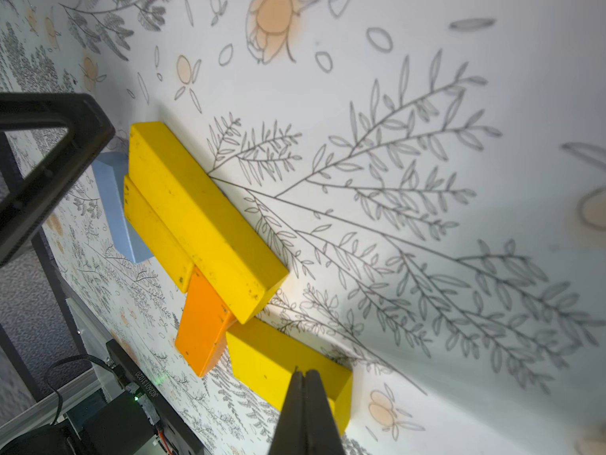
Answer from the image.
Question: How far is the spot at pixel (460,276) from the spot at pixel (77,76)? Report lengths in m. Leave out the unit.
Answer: 0.223

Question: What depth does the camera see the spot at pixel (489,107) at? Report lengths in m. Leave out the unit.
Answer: 0.056

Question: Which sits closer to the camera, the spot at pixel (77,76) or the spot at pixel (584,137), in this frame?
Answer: spot at pixel (584,137)

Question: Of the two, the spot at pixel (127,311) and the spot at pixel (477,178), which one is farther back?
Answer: spot at pixel (127,311)

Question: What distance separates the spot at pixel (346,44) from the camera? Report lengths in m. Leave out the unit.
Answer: 0.069

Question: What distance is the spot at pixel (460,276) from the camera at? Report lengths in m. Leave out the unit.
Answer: 0.071

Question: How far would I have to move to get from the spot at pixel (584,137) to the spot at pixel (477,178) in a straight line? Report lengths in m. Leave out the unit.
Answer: 0.018

